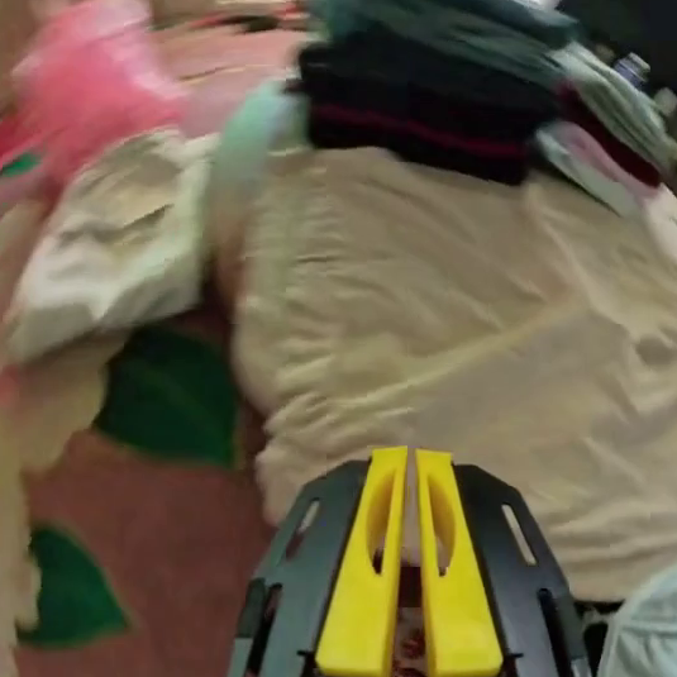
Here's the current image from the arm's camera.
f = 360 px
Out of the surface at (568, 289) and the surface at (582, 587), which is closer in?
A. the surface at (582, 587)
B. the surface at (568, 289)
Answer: A
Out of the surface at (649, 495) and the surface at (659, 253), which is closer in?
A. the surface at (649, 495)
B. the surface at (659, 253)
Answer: A
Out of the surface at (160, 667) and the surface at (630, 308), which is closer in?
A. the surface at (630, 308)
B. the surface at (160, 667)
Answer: B
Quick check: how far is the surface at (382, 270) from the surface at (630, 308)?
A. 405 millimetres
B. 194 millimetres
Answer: A
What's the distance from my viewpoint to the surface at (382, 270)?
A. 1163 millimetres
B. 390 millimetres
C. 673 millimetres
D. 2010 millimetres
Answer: B
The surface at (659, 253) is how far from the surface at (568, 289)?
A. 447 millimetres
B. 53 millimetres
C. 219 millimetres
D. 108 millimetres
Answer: A
